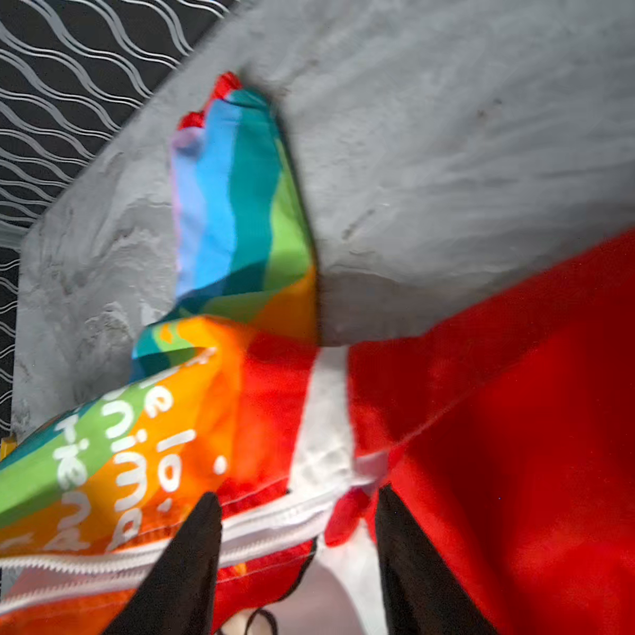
What would it take, sideways and vertically, for the arm to point at the white toothed zipper? left by 0.7 cm; down by 6.0 cm
What is the projected distance from the fingertips to the white toothed zipper along the approach direction? 3.6 cm
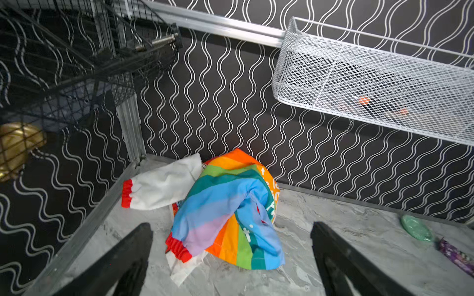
What is the projected distance from the fingertips to the red elastic cuff near [127, 184] along the approach direction? 28.3 cm
